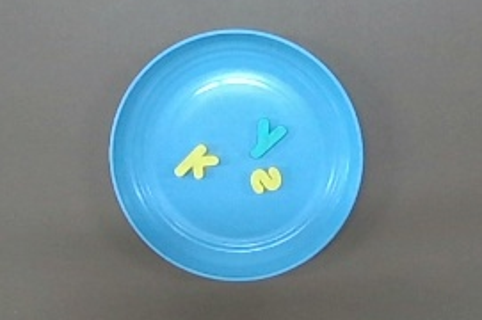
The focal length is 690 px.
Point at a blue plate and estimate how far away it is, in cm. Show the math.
Location: (235, 132)
Opposite edges: (111, 155), (361, 155)
Apparent size = 361 - 111 = 250 px
Real size ≈ 19.5 cm
Depth = focal length * real size / apparent size = 690 * 19.5 / 250 = 53.8 cm
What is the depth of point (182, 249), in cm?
54.8
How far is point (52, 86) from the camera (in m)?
0.562
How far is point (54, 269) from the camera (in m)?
0.570
